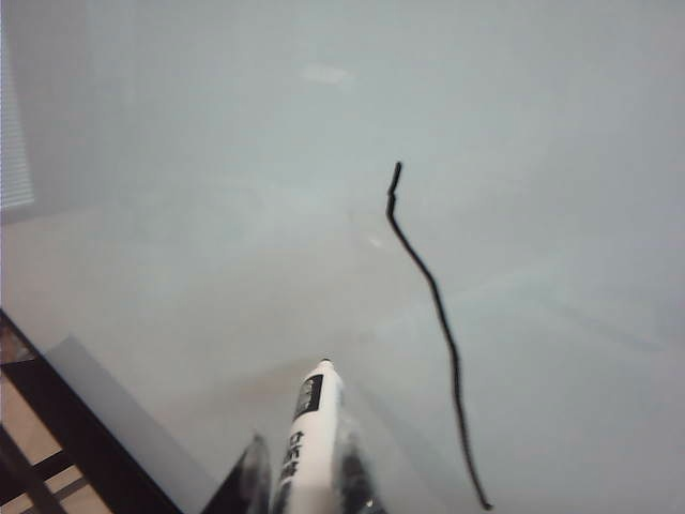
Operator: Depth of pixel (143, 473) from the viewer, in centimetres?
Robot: 40.4 centimetres
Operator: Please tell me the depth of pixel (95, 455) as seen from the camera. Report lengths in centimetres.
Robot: 41.9 centimetres
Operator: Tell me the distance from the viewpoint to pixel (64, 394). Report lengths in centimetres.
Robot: 46.5 centimetres
